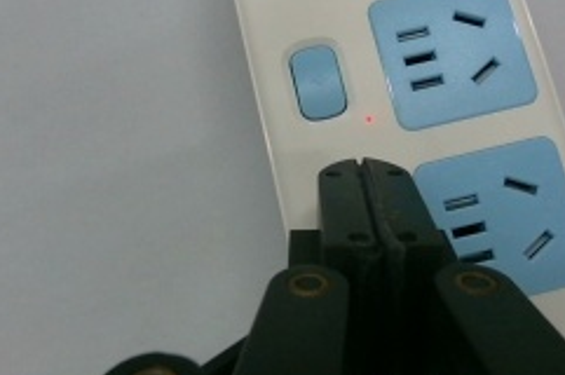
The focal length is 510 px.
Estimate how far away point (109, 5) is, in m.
0.159
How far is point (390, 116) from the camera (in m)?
0.120
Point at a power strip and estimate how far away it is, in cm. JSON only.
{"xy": [479, 62], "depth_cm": 12.2}
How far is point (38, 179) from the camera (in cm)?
14.9
